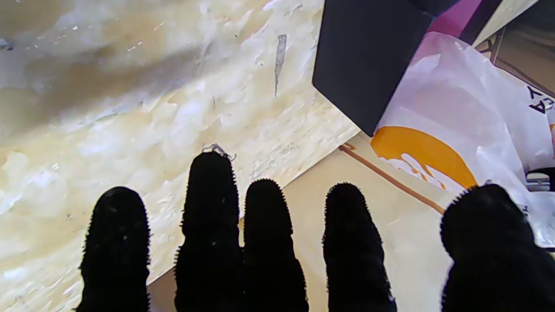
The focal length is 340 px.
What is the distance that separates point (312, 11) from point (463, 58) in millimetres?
121

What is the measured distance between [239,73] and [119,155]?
93 mm

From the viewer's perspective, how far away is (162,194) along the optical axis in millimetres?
283

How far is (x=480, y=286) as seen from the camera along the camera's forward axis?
6.0cm

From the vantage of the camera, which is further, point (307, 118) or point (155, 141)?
point (307, 118)

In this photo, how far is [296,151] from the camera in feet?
1.393

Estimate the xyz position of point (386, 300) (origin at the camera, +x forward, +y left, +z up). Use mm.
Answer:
(100, -33, -44)

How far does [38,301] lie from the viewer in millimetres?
272

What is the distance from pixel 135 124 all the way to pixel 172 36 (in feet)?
0.191

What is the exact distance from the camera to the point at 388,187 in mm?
524

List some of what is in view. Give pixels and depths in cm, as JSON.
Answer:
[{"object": "bag", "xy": [465, 131], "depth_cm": 23.6}, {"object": "box", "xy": [371, 56], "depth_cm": 23.0}]

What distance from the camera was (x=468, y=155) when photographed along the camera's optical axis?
0.766 ft

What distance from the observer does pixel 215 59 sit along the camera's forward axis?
0.698 feet

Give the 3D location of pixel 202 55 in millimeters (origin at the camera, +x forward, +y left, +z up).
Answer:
(203, 43, 58)

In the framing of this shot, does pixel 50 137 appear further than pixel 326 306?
No

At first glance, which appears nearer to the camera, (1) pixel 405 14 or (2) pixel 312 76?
(1) pixel 405 14

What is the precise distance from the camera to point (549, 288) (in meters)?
0.055
